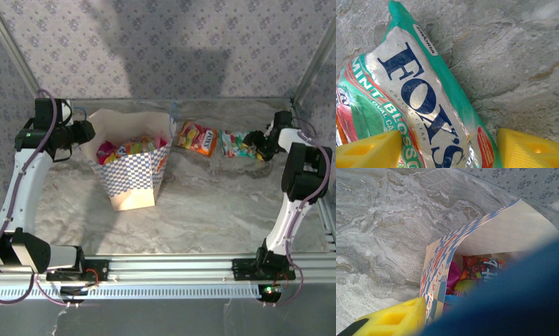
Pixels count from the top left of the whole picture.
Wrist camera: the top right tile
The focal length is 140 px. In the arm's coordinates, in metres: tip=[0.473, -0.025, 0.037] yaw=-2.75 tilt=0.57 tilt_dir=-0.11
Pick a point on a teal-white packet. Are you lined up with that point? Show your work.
Teal-white packet: at (416, 91)
Going straight down, the gripper lands at: (449, 135)
Error right in the image ≈ -0.008 m
Error up in the image ≈ 0.036 m
Image right, in the arm's axes = (cos(yaw), sin(yaw)) = (cos(-2.75), sin(-2.75)) = (-0.924, -0.382)
Image up, in the arm's axes = (-sin(yaw), cos(yaw)) = (0.382, -0.924)
Move = error right × image right + error up × image up = -0.008 × (-0.924, -0.382) + 0.036 × (0.382, -0.924) = (0.021, -0.030) m
Goal = tip + move = (0.473, -0.025) + (0.021, -0.030) = (0.494, -0.055) m
Distance to move = √(0.021² + (-0.030)²) = 0.037 m
Lined up (within 0.02 m)? 0.037 ≥ 0.02, so no
